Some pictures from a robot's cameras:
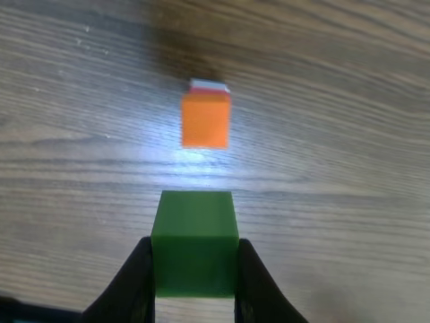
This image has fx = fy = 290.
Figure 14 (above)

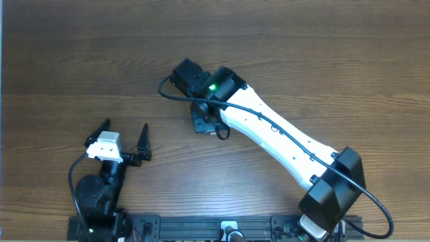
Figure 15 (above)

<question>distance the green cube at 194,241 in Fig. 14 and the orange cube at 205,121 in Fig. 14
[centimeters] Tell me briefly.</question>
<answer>Around 8.4 centimetres.</answer>
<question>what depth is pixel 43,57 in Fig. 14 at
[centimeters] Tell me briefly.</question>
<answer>Approximately 21.0 centimetres.</answer>
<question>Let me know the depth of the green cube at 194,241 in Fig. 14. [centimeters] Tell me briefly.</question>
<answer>Depth: 8.6 centimetres.</answer>
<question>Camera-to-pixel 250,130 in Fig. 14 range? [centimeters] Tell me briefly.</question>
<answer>24.0 centimetres.</answer>
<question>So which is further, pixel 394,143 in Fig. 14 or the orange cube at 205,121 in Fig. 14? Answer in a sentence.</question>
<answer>Pixel 394,143 in Fig. 14 is further.</answer>
